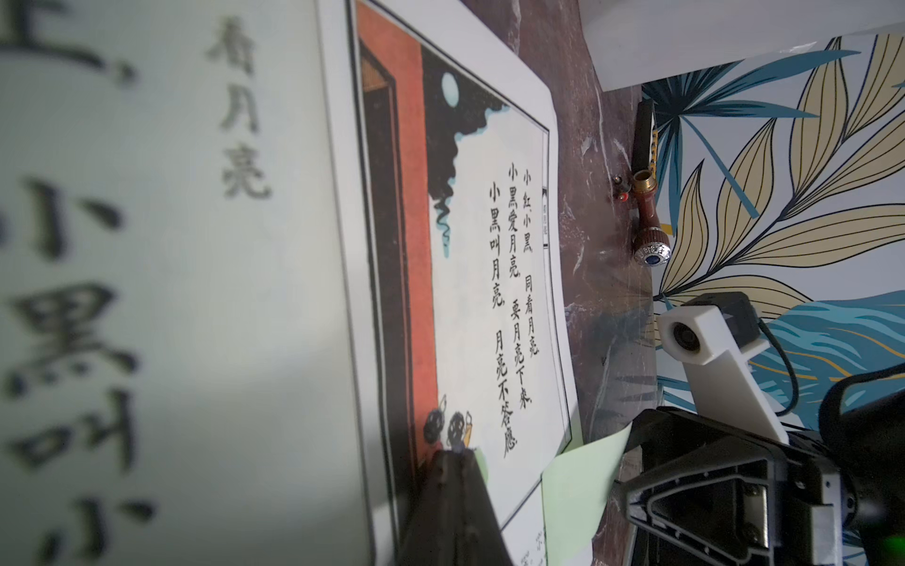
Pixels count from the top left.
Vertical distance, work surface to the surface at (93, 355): 0.0 inches.
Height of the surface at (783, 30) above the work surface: 4.5 inches.
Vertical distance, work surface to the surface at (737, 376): 3.2 inches.
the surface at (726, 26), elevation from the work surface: 3.4 inches.
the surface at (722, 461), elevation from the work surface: 2.9 inches.
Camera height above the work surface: 2.6 inches.
